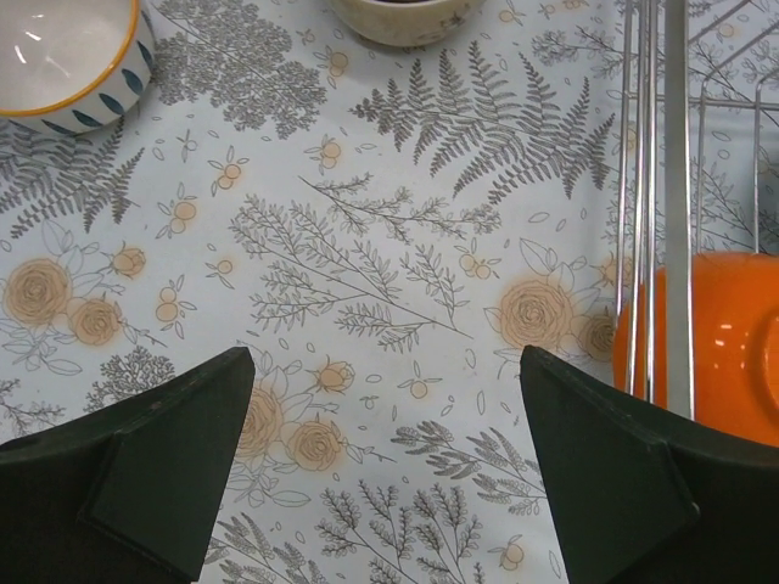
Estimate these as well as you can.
side shift to align with the cream bowl at (385, 23):
left 0.2 cm
fingertip plane to the white bowl at (77, 57):
22.6 cm
lateral correction for the white bowl at (77, 57):
left 19.8 cm
